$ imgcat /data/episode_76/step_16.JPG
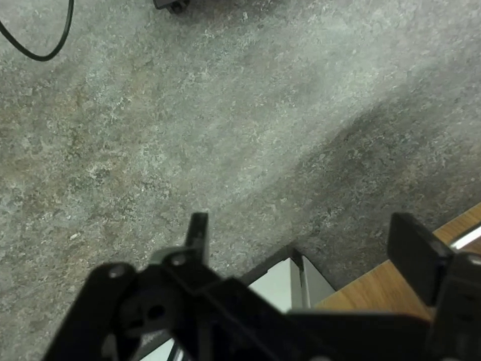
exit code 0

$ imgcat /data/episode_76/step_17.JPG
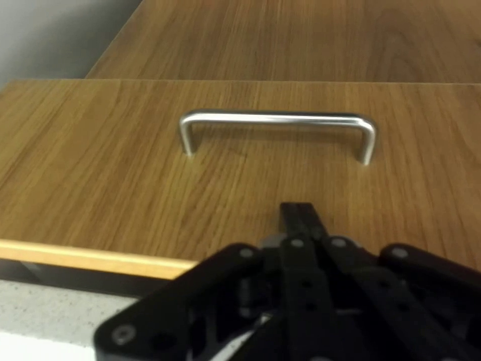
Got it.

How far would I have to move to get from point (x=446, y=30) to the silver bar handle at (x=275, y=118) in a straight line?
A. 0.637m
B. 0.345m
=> B.
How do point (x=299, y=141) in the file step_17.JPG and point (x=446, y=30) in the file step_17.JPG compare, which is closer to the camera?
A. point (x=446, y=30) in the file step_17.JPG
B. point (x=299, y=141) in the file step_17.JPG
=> B.
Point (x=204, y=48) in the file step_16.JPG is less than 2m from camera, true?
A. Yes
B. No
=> A.
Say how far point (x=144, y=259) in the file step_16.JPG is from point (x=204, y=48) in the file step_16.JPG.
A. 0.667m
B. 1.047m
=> A.
